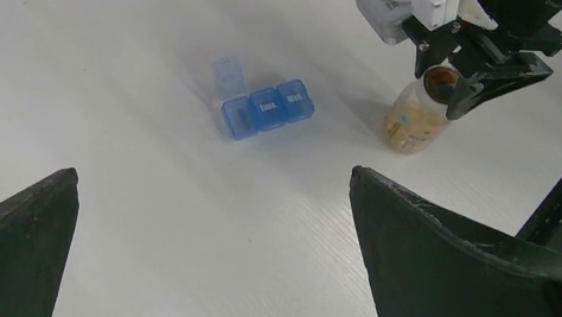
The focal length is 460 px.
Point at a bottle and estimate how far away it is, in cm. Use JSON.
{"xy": [417, 120], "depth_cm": 40.9}
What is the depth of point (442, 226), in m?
0.095
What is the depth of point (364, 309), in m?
0.404
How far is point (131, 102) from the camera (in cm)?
47.5
